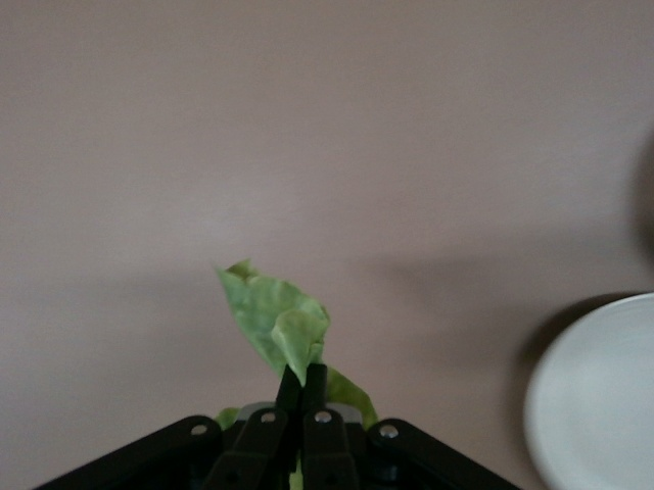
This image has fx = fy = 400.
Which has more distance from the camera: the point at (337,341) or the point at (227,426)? point at (337,341)
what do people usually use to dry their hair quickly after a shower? a hair dryer
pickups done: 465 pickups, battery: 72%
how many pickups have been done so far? 465 pickups
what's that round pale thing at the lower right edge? it looks like a plate, partly out of view.
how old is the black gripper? can't tell from a photo
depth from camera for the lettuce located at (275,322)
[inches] 6.2
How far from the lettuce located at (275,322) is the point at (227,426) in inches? 2.2
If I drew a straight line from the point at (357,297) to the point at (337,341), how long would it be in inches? 1.8
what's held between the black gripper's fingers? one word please leaf
